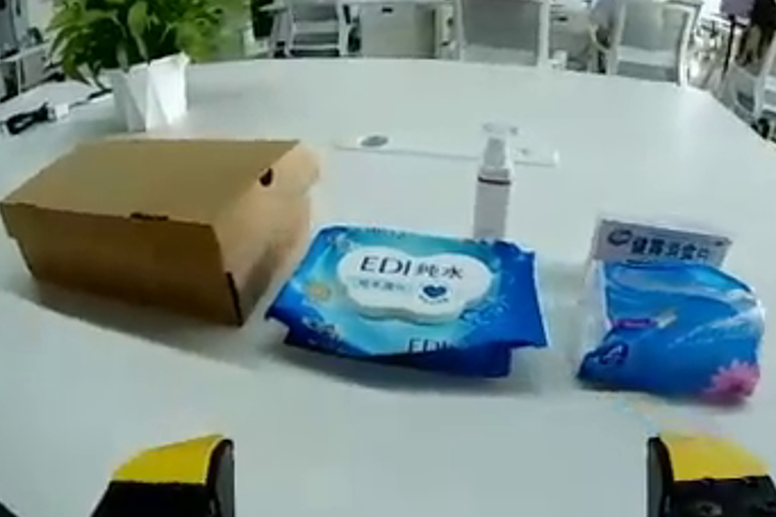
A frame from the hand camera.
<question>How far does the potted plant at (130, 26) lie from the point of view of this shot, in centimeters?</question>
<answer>57.0 centimeters</answer>
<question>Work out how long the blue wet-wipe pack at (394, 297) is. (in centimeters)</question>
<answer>17.8 centimeters</answer>
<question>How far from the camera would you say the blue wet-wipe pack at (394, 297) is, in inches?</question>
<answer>12.6 inches</answer>
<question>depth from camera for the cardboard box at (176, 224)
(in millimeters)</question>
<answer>297 millimeters</answer>
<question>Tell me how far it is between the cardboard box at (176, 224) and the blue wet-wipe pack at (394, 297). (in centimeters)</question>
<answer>16.2 centimeters</answer>
